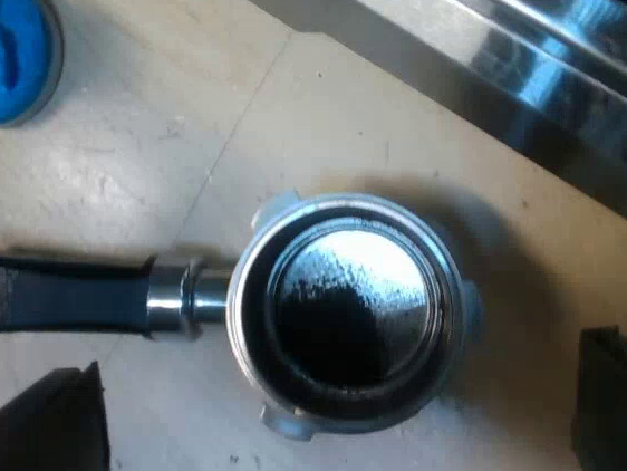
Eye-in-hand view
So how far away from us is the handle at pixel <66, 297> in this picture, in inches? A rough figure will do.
8 in
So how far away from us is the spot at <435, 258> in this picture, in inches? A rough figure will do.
7 in
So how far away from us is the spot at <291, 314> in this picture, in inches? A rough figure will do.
7 in
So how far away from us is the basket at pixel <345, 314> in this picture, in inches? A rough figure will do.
7 in
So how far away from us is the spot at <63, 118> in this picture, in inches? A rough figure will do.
9 in
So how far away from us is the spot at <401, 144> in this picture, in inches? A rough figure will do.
8 in
